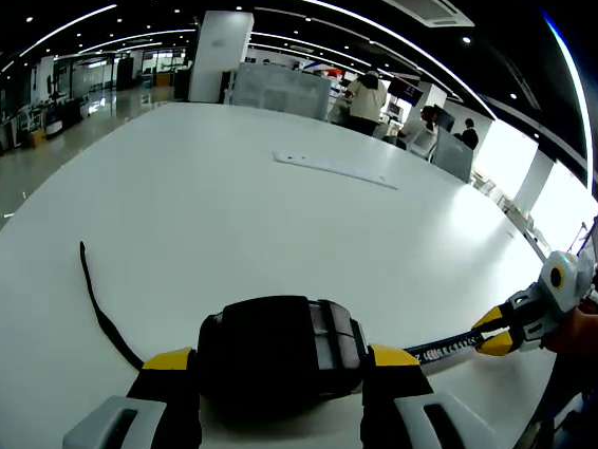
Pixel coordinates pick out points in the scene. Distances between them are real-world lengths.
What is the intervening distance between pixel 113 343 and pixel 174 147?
1.218 feet

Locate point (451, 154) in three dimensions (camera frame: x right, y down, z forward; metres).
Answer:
(1.088, -0.516, 1.274)

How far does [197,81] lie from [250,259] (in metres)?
5.531

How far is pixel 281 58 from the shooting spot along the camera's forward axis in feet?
17.113

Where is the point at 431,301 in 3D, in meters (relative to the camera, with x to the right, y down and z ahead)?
(0.164, 0.091, 0.229)

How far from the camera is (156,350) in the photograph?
0.115 m

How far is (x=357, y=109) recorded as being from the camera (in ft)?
9.151

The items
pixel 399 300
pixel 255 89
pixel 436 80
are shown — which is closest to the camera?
pixel 399 300

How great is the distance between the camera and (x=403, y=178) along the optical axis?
0.594 m

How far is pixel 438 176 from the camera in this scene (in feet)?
2.820

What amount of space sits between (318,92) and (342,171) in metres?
0.717

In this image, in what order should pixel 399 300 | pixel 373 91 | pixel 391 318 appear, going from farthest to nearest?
pixel 373 91 > pixel 399 300 > pixel 391 318

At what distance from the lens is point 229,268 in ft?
0.632

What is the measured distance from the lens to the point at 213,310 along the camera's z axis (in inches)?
6.17

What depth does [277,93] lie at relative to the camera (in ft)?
2.993

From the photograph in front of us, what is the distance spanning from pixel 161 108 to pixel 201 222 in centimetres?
69.9

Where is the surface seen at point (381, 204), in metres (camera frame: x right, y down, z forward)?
(0.154, -0.039, 0.396)

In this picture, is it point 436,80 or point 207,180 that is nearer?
point 207,180

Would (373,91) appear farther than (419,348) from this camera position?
Yes

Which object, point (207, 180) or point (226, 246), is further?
point (207, 180)

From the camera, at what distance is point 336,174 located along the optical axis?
44.2 cm

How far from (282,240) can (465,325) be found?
26.2 centimetres

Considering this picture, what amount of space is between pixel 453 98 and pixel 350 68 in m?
3.160
